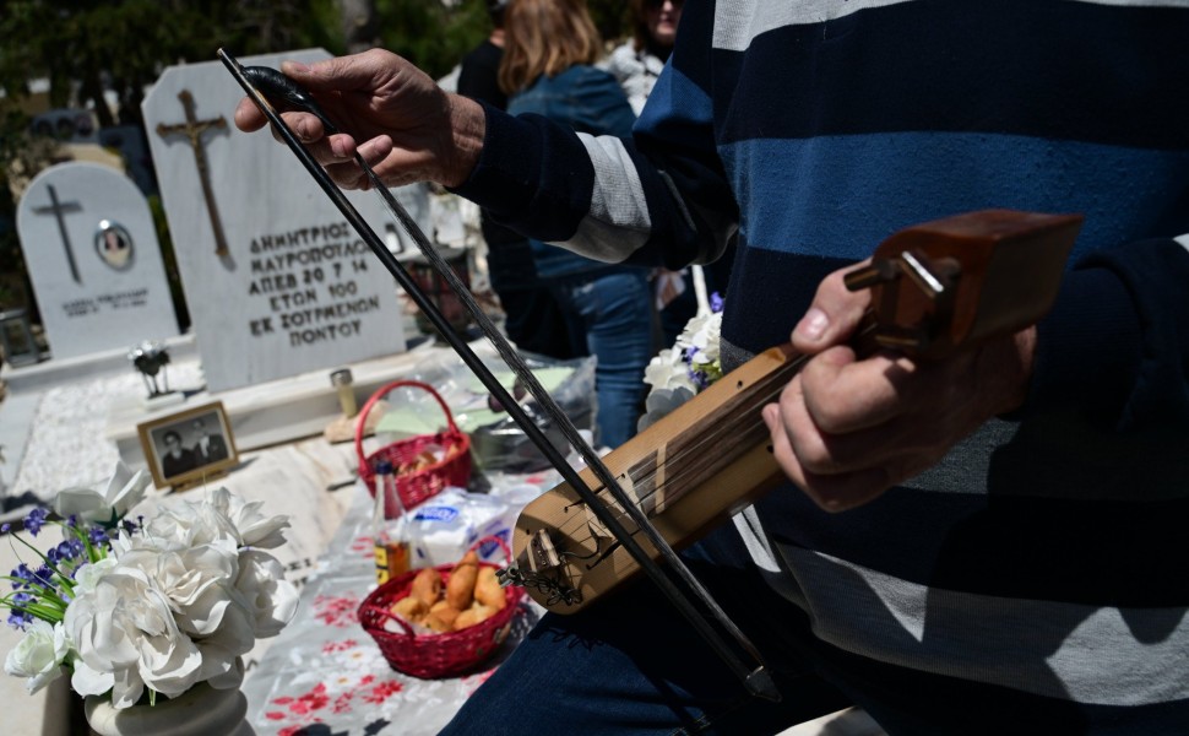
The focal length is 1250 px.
The distance between the lens and the crucifix with figure is 2.59 meters.
Physically, the crucifix with figure is about 0.35 meters in length.
The red wicker basket at (436,645) lies at roughly 1.47 meters from the camera.
